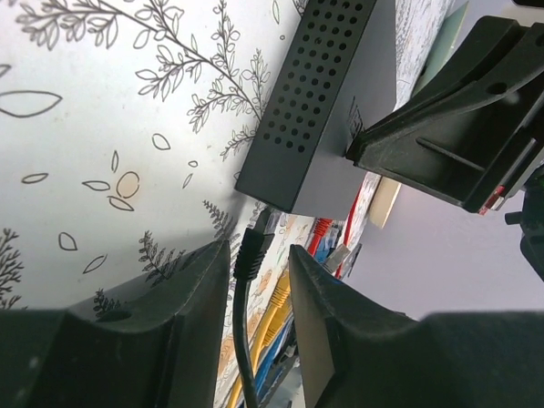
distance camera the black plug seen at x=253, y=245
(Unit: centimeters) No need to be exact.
15 centimeters or so.
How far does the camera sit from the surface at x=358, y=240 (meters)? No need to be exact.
About 0.82 meters.
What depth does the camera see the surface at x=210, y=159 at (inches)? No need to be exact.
The surface at x=210, y=159 sits about 5 inches away.
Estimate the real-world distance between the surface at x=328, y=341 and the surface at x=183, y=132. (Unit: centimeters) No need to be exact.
About 7 centimeters, straight-line.
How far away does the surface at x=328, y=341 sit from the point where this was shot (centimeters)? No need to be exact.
About 6 centimeters.
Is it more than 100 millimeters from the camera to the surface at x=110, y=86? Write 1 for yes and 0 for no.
0
